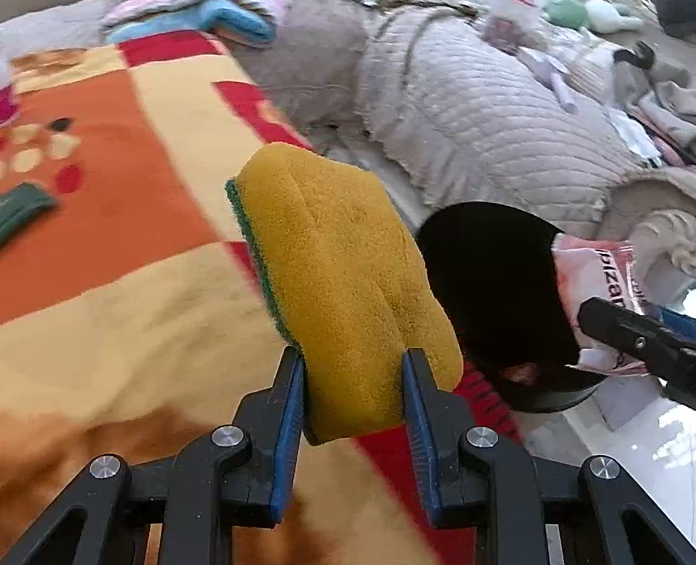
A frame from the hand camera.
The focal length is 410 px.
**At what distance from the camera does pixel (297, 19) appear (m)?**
Pixel (297, 19) is at a depth of 0.974m.

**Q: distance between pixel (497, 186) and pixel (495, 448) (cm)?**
The estimated distance from pixel (495, 448) to pixel (497, 186) is 83.9cm.

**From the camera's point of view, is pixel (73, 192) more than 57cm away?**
No

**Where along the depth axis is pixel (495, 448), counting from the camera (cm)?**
Measured from the camera, pixel (495, 448) is 7.4cm away.

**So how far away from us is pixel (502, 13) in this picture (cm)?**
The range from the camera to pixel (502, 13) is 97.9cm.

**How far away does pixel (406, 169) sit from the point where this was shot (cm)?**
The camera sees pixel (406, 169) at a depth of 114.6cm.

